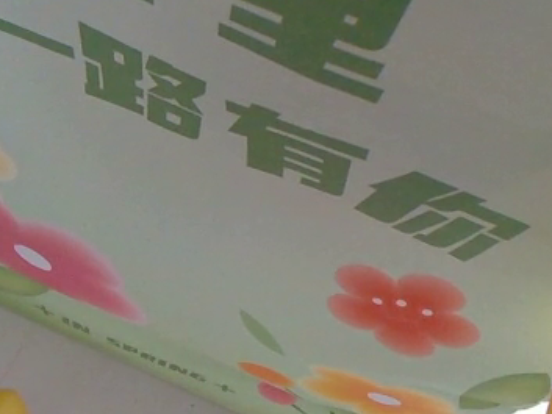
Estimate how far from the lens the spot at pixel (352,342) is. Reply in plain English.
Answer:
The estimated depth of the spot at pixel (352,342) from the camera is 14.2 centimetres.
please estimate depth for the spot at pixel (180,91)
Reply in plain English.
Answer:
The distance between the lens and the spot at pixel (180,91) is 8.9 centimetres.
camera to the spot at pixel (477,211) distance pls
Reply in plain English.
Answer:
The spot at pixel (477,211) has a depth from the camera of 8.6 centimetres.
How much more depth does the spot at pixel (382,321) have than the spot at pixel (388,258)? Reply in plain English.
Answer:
From the viewpoint, the spot at pixel (382,321) is farther than the spot at pixel (388,258) by approximately 2.1 centimetres.
